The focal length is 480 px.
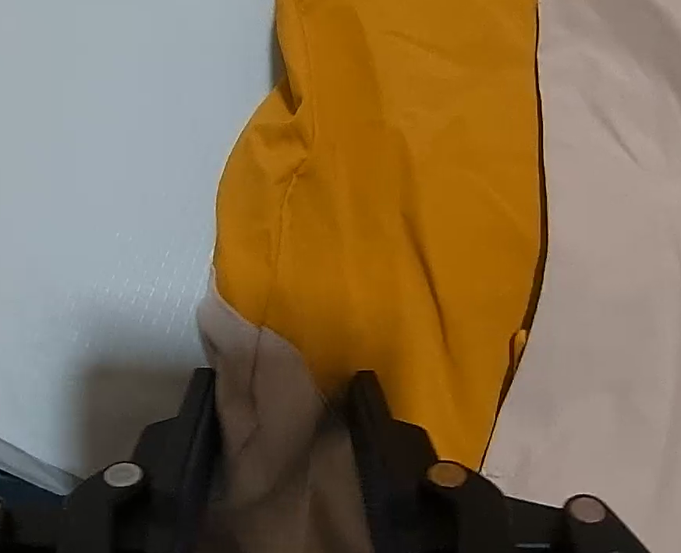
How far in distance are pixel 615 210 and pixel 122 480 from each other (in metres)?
0.159

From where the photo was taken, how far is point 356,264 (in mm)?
116

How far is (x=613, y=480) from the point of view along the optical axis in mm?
130

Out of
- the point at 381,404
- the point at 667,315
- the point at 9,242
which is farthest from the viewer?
the point at 667,315

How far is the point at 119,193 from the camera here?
12.9 cm

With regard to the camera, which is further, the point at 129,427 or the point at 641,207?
the point at 641,207

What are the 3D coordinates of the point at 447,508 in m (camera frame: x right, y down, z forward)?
(0.019, 0.039, 0.072)

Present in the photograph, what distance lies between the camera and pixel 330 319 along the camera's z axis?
0.112 meters

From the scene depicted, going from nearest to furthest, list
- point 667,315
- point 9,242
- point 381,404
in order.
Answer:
point 381,404 → point 9,242 → point 667,315

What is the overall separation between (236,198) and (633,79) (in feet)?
0.535

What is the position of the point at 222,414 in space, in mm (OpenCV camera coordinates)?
(-27, 32, 105)

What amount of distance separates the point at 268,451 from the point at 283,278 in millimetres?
41

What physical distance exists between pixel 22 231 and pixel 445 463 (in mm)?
131

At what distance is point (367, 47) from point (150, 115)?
7.0cm

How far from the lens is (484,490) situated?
0.075 meters

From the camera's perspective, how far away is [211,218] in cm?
13.2

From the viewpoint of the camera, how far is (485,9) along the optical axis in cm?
14.8

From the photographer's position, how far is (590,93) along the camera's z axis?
15.1 centimetres

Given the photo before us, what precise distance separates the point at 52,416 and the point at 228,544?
0.062 meters

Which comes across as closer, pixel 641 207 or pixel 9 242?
pixel 9 242

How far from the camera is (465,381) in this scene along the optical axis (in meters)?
0.122

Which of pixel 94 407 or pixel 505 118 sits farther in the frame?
pixel 505 118

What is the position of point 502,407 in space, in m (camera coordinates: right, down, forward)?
(0.046, 0.037, 0.126)
